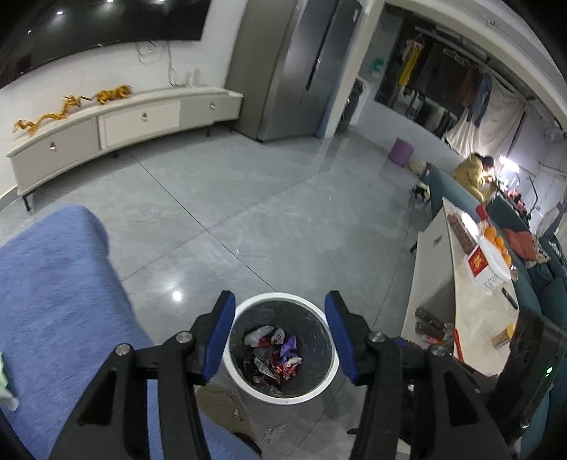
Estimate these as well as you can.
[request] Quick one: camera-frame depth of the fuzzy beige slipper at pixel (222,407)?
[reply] 415 mm
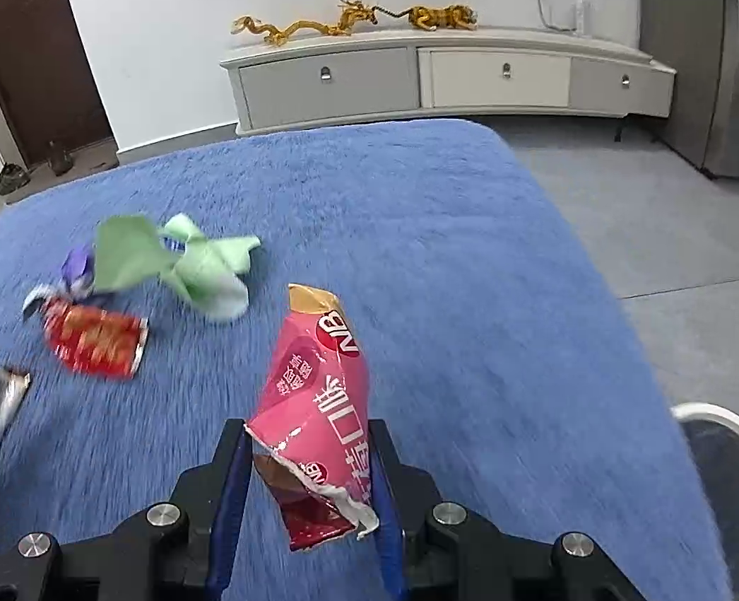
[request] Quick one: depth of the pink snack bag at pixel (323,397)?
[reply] 105 mm
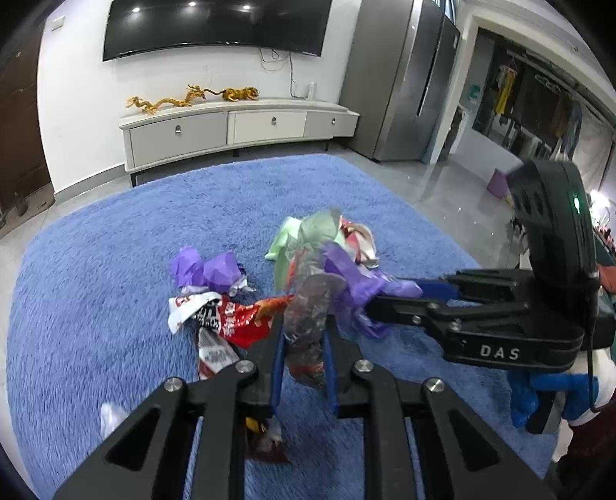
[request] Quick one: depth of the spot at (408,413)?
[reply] 64 mm
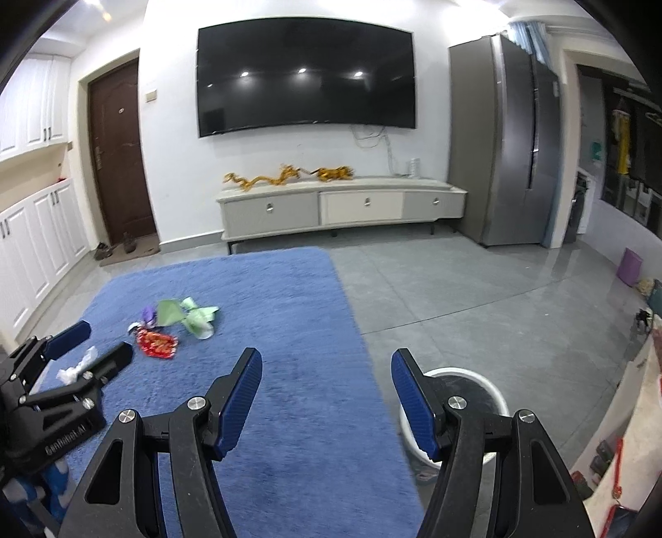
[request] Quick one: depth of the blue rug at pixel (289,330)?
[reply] 347 mm
